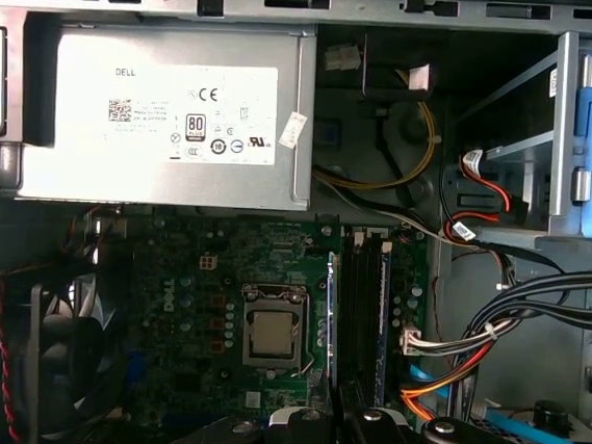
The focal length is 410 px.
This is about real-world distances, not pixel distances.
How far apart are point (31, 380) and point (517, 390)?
0.349 m

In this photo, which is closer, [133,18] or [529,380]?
[133,18]

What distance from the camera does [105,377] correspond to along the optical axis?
264mm

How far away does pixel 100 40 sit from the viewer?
0.183 metres

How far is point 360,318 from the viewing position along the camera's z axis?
0.314m

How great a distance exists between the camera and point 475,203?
0.321 meters

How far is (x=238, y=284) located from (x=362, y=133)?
6.09 inches

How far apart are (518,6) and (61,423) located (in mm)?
294

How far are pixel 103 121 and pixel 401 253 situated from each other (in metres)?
0.226

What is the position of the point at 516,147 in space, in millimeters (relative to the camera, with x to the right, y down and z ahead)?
(120, -41, 220)

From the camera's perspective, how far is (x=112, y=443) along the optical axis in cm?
29.2

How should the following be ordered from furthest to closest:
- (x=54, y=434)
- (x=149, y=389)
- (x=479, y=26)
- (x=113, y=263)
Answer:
(x=149, y=389), (x=113, y=263), (x=54, y=434), (x=479, y=26)

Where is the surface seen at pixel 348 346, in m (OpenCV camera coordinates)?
(0.040, 0.096, 0.314)

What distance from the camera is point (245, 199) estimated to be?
7.17 inches

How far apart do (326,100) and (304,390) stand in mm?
232

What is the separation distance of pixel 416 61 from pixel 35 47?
165 millimetres

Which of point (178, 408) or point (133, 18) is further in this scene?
point (178, 408)

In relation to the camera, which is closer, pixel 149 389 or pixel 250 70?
pixel 250 70

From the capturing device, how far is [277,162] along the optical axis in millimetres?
181

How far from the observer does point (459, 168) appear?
0.320 metres

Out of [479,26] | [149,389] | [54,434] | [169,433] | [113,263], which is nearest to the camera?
[479,26]

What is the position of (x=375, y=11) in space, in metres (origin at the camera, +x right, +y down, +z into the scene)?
(0.033, -0.087, 0.169)

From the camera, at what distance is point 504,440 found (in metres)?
0.091
